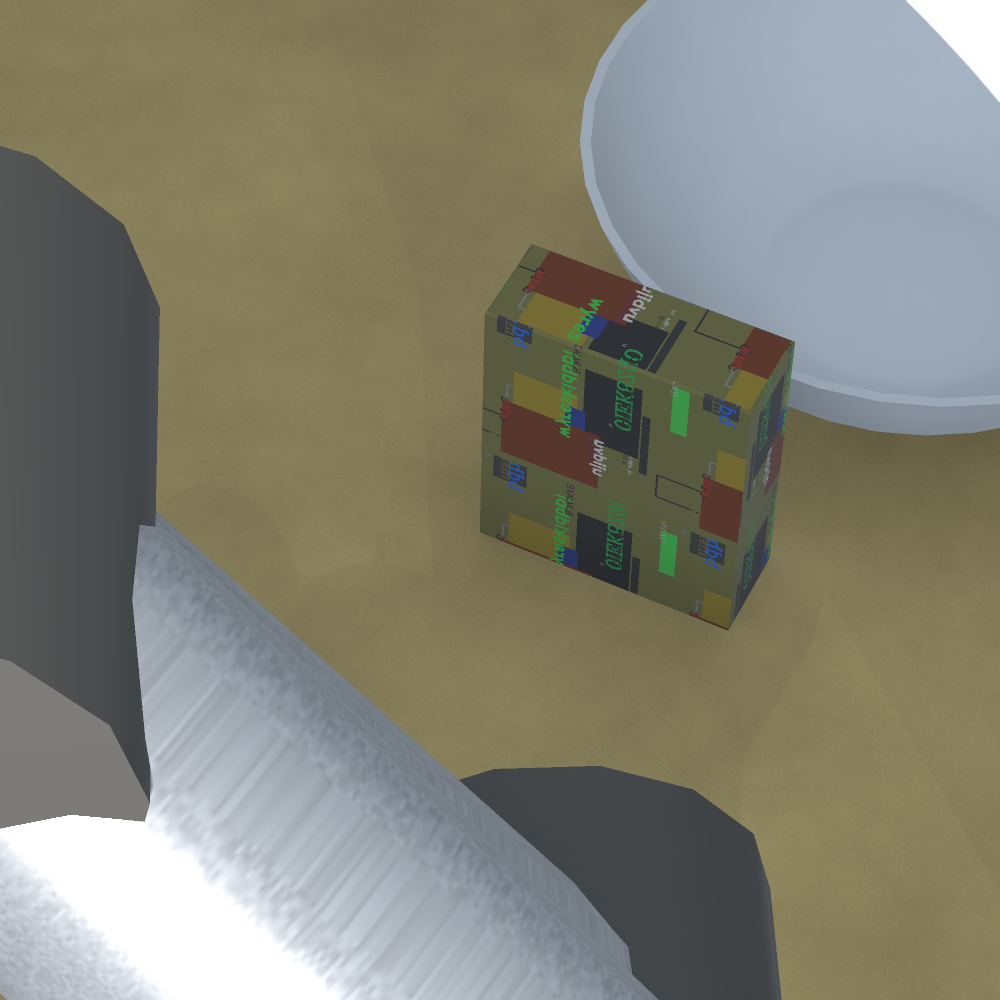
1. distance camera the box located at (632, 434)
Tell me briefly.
Around 96.5 cm.
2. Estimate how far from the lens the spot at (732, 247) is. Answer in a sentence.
I'd say 108.7 cm.
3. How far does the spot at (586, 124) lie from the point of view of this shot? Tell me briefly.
Looks like 104.4 cm.
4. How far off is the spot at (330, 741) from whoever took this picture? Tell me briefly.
Roughly 57.4 cm.
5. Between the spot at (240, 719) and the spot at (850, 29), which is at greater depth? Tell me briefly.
The spot at (850, 29).
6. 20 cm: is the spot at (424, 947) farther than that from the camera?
Yes.
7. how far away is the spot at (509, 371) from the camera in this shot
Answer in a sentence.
It's about 96.9 cm away.
